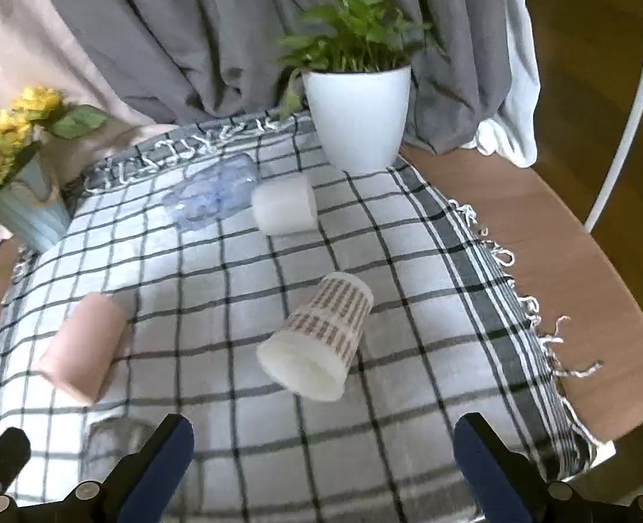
What's the camera's distance to the surface at (272, 481)? (in centimeters) Round it. Digits only.
Answer:
23
distance camera the surface at (522, 83)
(in centimeters) Round it. Digits only.
Answer:
42
Which has the larger distance to the camera, the surface at (488, 135) or the surface at (381, 306)?
Answer:
surface at (488, 135)
Not the pixel distance, the real one: how far is the surface at (272, 481) from the surface at (149, 162)? (in centimeters) Round it. Digits only.
Answer:
56
Is the surface at (195, 103) nearer than 110 cm to the camera or not?
Answer:
yes
What distance is the surface at (171, 281) from the camera at? (in centimeters) Round it. Digits only.
Answer:
39
Along the viewing direction, how far away is the surface at (149, 162)? (in centimeters) Round it. Digits only.
Answer:
57
